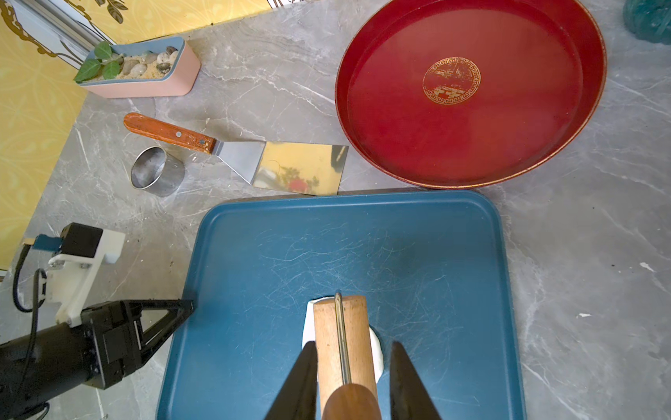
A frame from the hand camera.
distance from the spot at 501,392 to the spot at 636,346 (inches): 4.6
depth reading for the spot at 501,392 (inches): 9.0
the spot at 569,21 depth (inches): 11.4
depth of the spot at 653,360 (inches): 8.0
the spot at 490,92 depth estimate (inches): 12.4
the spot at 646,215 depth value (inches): 9.2
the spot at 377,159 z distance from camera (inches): 13.1
